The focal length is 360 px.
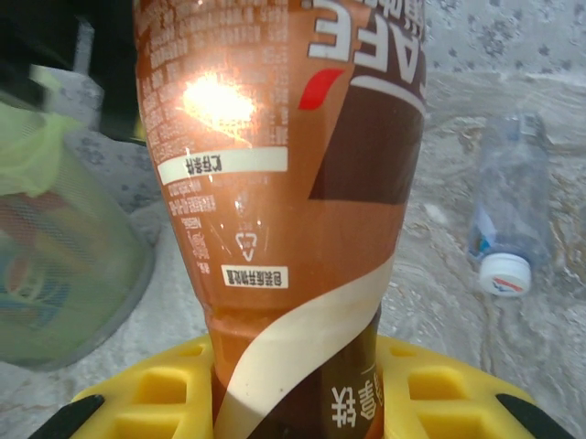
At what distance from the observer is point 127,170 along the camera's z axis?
629 millimetres

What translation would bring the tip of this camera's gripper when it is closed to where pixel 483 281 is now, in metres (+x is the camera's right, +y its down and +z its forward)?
(0.137, 0.009, 0.165)

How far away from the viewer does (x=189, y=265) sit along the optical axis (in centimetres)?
6.5

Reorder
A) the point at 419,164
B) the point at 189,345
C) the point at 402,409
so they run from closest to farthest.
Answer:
1. the point at 402,409
2. the point at 189,345
3. the point at 419,164

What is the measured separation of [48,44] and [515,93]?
47.9 cm

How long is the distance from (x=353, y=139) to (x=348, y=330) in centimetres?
3.2

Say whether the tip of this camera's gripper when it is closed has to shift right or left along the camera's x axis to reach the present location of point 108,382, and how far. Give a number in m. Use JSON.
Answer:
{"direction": "left", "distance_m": 0.036}

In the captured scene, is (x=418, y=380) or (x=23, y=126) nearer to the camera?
(x=418, y=380)

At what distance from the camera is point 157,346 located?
37.5 centimetres

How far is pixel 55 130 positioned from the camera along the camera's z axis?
0.345 m

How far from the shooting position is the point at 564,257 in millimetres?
278

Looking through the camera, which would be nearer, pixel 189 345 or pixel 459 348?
pixel 189 345

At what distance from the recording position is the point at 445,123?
17.34 inches

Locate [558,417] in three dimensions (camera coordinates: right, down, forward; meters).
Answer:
(0.161, 0.121, 0.216)

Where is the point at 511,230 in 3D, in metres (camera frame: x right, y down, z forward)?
(0.172, 0.009, 0.281)

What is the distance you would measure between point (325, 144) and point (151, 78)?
0.031 metres

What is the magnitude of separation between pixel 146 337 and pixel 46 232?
147 millimetres

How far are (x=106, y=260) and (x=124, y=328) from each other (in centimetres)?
8.2

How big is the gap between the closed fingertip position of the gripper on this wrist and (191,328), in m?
0.309

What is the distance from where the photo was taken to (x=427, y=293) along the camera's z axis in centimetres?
30.2

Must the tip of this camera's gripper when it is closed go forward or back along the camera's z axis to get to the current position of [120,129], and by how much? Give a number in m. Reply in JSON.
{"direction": "forward", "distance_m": 0.041}

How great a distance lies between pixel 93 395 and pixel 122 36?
0.126 m

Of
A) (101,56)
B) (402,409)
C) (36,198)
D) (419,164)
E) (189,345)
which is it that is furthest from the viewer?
(419,164)

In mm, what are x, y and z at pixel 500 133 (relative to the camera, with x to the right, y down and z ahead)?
(201, -85, 346)

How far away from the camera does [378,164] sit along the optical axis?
0.186 ft

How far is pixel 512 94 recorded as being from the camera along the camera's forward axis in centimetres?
43.0

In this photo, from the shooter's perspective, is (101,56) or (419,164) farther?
(419,164)
